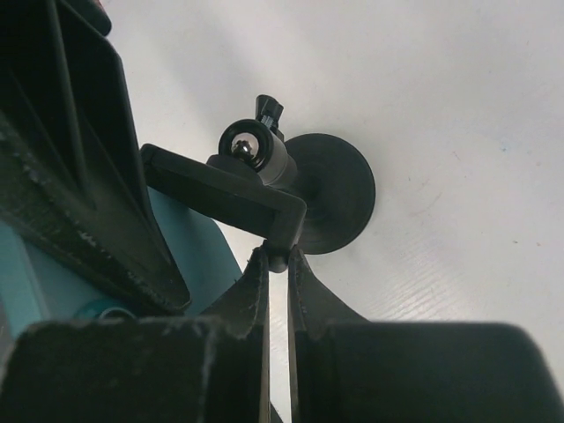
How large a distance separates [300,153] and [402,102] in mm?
102

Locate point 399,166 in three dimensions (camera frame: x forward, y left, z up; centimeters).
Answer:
(30.5, -10.3, 4.4)

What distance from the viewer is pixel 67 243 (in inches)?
2.45

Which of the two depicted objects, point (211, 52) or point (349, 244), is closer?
point (349, 244)

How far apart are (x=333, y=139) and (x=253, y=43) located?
13.8 cm

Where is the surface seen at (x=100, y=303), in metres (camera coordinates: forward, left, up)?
(0.067, 0.036, -0.017)

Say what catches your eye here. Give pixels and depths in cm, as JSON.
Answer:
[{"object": "black clamp", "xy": [221, 189], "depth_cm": 13.1}]

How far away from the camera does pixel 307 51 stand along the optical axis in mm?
334

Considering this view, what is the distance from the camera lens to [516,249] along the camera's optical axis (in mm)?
277

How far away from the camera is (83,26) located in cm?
8.9

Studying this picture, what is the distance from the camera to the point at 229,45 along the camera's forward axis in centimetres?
35.6

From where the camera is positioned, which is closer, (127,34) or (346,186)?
(346,186)

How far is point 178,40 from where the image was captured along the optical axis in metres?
0.37

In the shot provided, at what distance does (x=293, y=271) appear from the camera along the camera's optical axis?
11.3 cm

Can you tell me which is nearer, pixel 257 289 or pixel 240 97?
pixel 257 289

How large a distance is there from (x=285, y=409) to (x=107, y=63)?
1.040ft

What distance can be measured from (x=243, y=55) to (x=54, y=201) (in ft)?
1.09

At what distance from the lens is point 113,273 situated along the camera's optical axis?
0.229 feet
